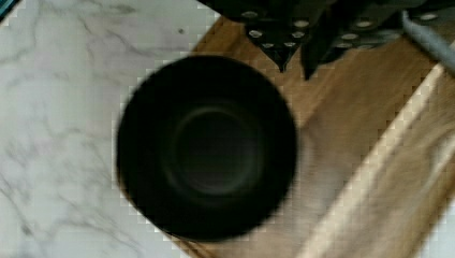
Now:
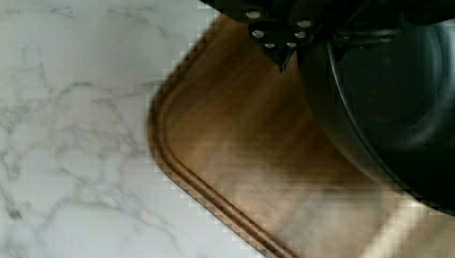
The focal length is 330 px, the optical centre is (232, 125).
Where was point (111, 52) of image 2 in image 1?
[96, 105]
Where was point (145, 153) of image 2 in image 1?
[119, 184]
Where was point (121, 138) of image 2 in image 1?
[101, 173]
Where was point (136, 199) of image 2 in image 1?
[111, 220]
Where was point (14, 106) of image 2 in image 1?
[27, 148]
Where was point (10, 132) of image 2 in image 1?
[23, 166]
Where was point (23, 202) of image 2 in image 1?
[32, 220]
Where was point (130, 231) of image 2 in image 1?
[106, 246]
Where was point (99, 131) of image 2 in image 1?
[86, 167]
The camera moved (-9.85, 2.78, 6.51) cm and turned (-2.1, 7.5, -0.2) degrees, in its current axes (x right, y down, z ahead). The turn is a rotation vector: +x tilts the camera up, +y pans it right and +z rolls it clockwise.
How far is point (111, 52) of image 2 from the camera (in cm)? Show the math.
Match in image 1: (96, 105)
Lens distortion: small
Corrected for the turn = (96, 105) rotated by (2.1, -7.5, 0.2) degrees = (42, 90)
Parallax in x = 42 - 111 = -69 px
Pixels from centre = 42 - 232 = -190 px
Depth = (focal length * move right - pixels from centre * move ahead) / parallax = (330 * (-9.85) - (-190) * 6.51) / (-69) = (-3250.5 - (-1236.9)) / (-69) = -2013.6 / (-69) = 29.2 cm
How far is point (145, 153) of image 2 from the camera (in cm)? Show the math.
Match in image 1: (119, 184)
Lens distortion: small
Corrected for the turn = (119, 184) rotated by (2.1, -7.5, 0.2) degrees = (69, 174)
Parallax in x = 69 - 145 = -76 px
Pixels from centre = 69 - 232 = -163 px
Depth = (focal length * move right - pixels from centre * move ahead) / parallax = (330 * (-9.85) - (-163) * 6.51) / (-76) = (-3250.5 - (-1061.13)) / (-76) = -2189.37 / (-76) = 28.8 cm
